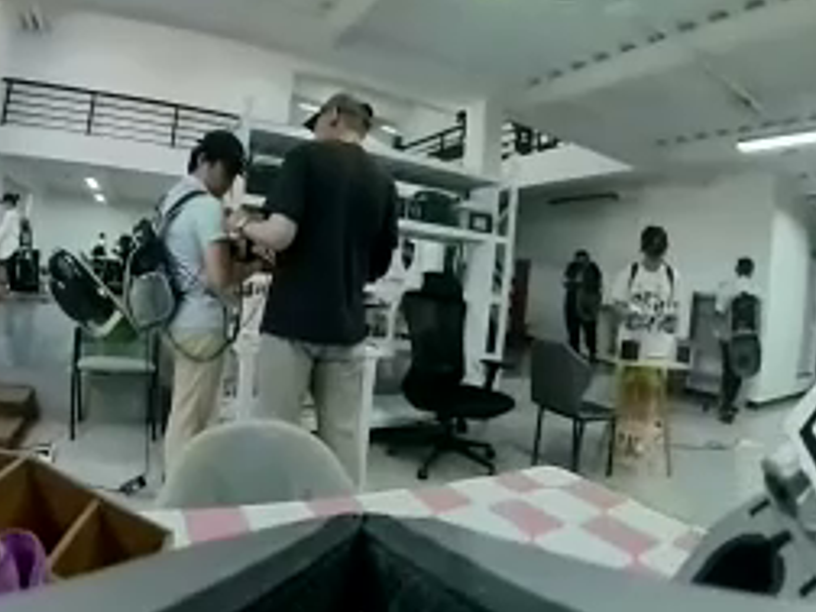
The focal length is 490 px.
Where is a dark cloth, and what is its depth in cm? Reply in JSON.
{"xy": [331, 186], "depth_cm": 151.4}
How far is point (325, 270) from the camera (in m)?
1.542
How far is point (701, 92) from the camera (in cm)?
349.4
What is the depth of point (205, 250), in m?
1.736
